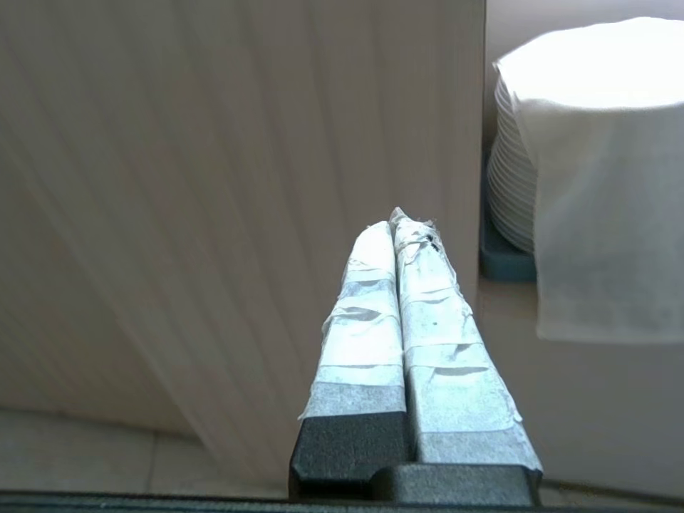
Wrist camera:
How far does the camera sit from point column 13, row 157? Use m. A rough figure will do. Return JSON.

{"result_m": 0.52}

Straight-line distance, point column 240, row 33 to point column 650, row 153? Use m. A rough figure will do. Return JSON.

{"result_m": 0.40}

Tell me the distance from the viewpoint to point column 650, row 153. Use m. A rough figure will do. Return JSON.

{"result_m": 0.43}

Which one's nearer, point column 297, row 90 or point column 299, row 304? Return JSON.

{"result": "point column 297, row 90"}

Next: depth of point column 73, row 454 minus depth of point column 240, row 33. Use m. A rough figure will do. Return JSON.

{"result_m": 0.61}

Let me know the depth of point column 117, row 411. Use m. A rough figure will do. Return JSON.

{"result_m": 0.92}

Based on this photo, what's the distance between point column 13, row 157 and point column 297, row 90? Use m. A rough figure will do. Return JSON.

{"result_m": 0.36}

